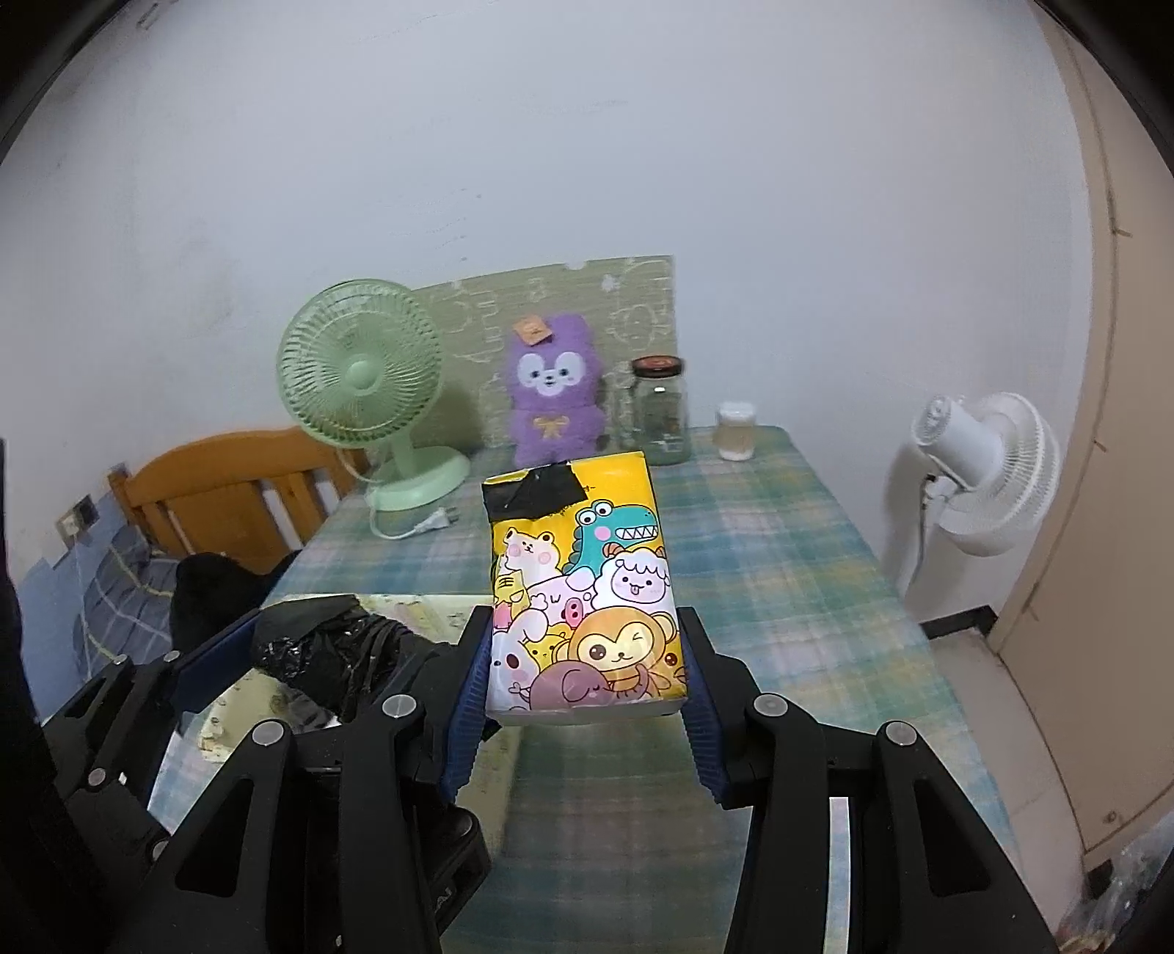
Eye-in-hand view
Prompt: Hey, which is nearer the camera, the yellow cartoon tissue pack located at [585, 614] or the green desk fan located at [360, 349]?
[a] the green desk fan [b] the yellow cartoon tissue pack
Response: b

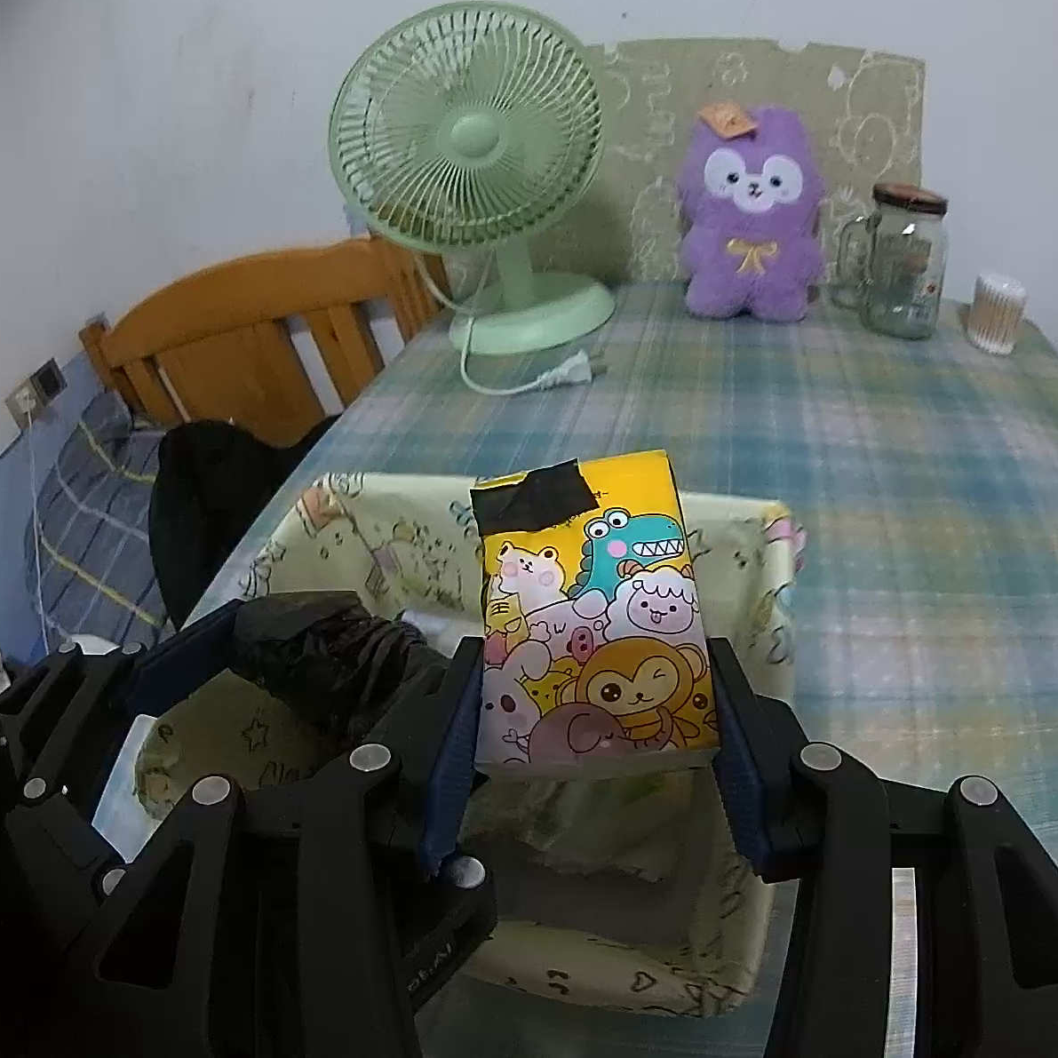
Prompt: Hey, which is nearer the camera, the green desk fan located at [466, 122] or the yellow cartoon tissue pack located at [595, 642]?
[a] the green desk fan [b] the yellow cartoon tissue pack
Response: b

